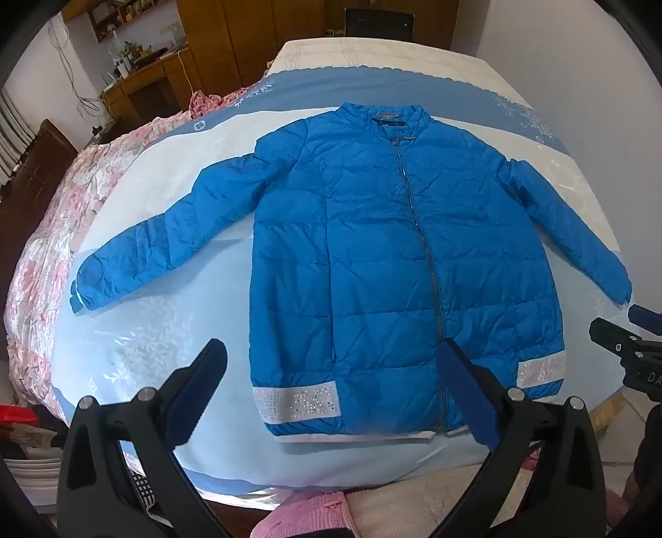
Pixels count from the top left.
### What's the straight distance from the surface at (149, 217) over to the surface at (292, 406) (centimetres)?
41.7

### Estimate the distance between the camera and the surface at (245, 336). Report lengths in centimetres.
29.7

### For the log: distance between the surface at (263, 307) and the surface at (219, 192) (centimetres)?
20.7

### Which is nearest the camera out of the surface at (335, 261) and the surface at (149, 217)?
surface at (335, 261)

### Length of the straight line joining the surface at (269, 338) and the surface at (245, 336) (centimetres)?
6.0

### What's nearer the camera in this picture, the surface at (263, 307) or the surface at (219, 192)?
surface at (263, 307)

